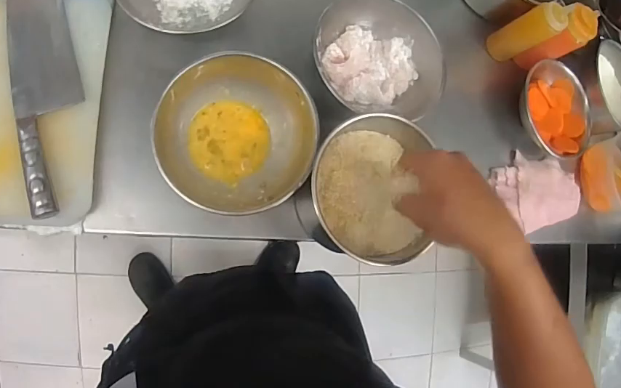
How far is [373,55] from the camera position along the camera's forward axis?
0.557m

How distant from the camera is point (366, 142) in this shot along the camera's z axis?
1.644 ft

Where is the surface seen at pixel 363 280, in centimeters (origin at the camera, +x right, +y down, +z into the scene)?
(17.9, 28.7, 147.2)

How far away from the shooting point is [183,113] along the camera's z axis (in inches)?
18.38

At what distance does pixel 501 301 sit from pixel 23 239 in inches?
52.58

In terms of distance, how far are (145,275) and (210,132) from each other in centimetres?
89.7

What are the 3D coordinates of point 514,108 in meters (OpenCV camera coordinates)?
(0.329, -0.138, 0.657)

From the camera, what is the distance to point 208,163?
0.495 metres

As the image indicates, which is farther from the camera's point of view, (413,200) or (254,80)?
(254,80)

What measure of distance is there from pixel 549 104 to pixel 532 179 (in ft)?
0.417

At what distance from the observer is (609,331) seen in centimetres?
107.3

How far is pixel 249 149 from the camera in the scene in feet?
1.679

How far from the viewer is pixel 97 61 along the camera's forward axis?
0.448 metres

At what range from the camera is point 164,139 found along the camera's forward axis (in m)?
0.451

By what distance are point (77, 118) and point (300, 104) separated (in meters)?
0.242

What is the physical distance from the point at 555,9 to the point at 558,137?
20.9 cm

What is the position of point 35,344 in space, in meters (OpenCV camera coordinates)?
(-0.851, 0.469, 1.147)

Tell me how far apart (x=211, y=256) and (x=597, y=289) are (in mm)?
1219

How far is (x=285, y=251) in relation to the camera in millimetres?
1351
